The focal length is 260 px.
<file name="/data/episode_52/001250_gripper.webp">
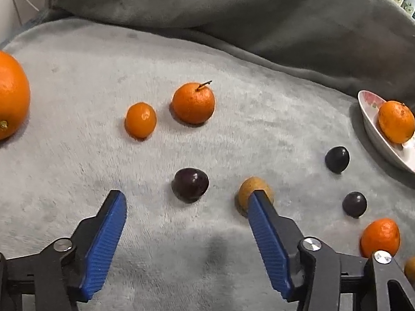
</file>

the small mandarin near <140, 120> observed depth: 18.9 cm.
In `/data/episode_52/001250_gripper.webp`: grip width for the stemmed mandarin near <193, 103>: 4.0 cm.
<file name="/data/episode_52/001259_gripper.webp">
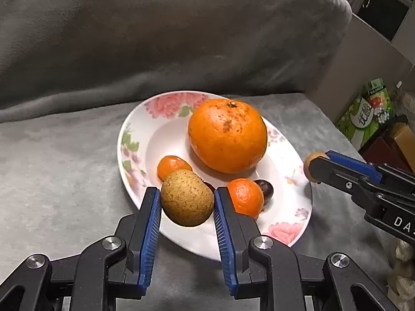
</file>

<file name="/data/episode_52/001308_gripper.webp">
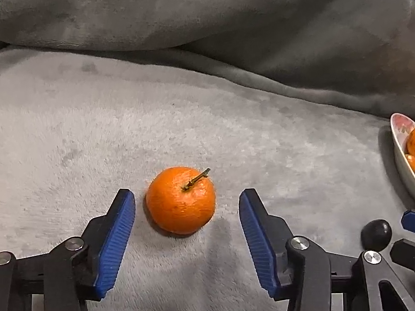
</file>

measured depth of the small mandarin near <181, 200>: 12.1 cm.
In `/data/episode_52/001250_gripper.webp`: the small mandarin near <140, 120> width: 2.5 cm.
